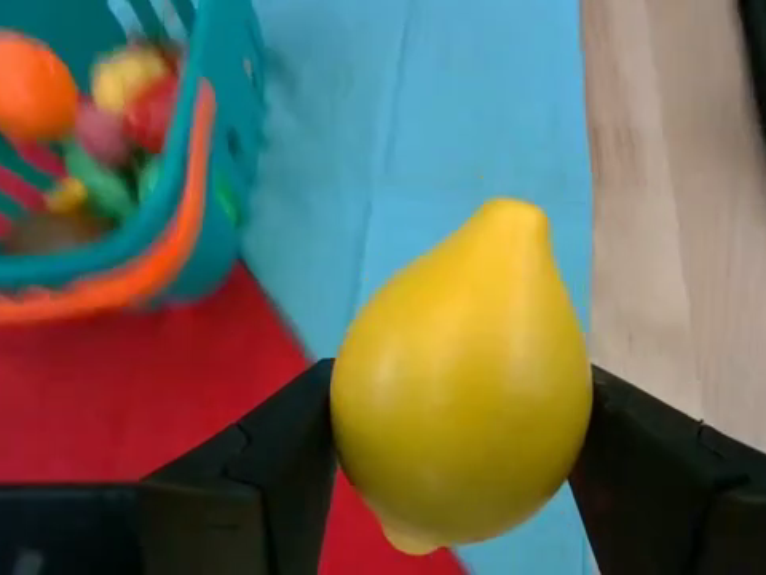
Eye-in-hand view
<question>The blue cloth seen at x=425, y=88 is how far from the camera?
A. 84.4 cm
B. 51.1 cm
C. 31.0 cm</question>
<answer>C</answer>
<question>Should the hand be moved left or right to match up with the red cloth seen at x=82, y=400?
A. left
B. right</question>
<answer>A</answer>
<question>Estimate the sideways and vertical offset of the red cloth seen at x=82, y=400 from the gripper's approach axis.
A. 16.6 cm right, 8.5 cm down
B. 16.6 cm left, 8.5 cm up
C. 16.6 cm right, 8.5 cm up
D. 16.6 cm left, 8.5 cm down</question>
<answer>D</answer>
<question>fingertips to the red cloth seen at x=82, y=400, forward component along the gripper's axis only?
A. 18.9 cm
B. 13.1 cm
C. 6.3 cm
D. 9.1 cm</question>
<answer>B</answer>
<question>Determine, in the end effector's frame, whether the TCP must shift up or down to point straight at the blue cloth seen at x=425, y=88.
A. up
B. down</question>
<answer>A</answer>
